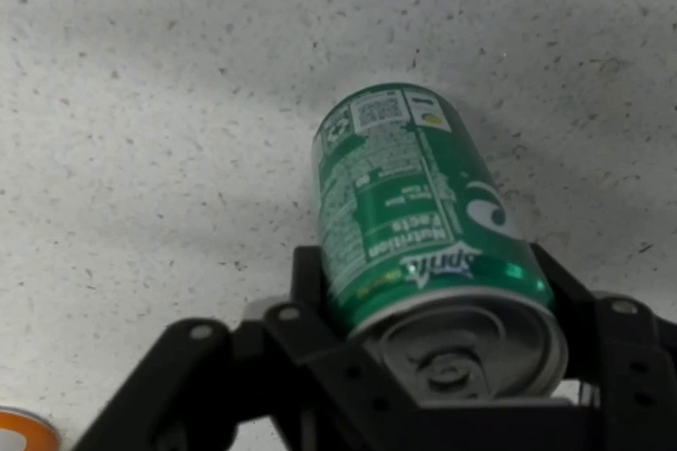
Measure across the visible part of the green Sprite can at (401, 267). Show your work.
Physical size ≈ 5.0 cm
Endpoints: (331, 303), (507, 215)
Size in pixels = √((507 − 331)² + (303 − 215)²) = 197 px
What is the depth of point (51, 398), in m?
0.290
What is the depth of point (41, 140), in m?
0.200
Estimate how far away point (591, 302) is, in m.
0.127
